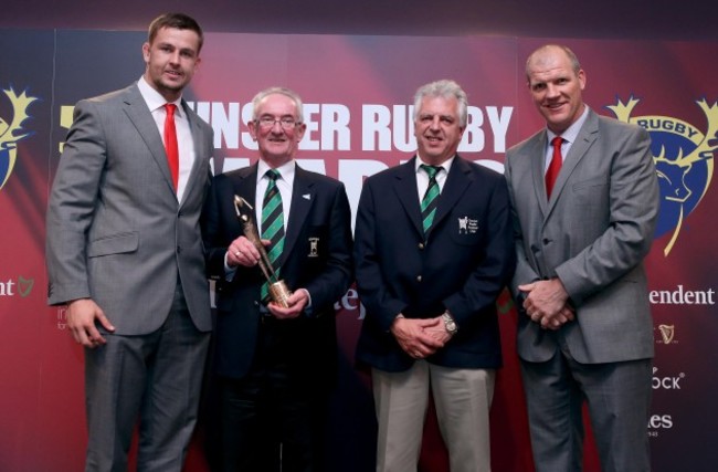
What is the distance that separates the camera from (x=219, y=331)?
2.51 meters

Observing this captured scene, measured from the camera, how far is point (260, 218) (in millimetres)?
2557

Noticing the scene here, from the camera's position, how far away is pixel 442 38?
3373 millimetres

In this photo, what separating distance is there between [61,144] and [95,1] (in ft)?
2.73

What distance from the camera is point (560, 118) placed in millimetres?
2484

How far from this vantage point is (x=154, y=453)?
2.41 metres

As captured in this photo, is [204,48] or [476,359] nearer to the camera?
[476,359]

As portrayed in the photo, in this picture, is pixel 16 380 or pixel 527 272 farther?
pixel 16 380

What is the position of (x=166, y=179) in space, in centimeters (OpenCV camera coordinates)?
(-71, -21, 238)

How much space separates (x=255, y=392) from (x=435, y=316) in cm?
74

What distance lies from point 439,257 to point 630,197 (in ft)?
2.36

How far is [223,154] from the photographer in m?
3.35

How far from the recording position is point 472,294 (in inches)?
93.5

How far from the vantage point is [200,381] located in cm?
251

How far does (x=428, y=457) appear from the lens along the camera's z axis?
3314mm

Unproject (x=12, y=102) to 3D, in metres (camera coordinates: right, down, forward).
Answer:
(-1.79, -0.69, 3.34)

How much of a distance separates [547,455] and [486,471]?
246 mm

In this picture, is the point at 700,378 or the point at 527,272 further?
the point at 700,378

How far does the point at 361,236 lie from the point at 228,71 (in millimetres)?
1370

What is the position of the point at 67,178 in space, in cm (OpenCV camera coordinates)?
(-103, -20, 229)

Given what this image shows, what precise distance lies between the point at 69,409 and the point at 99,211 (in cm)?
146
